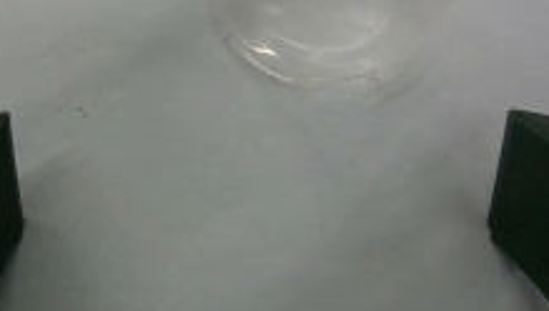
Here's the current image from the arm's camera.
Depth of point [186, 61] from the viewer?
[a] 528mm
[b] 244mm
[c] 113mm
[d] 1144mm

[c]

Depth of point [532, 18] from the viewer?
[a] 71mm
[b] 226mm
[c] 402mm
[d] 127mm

[d]

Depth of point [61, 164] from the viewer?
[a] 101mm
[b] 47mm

[a]

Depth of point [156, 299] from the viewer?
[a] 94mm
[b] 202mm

[a]

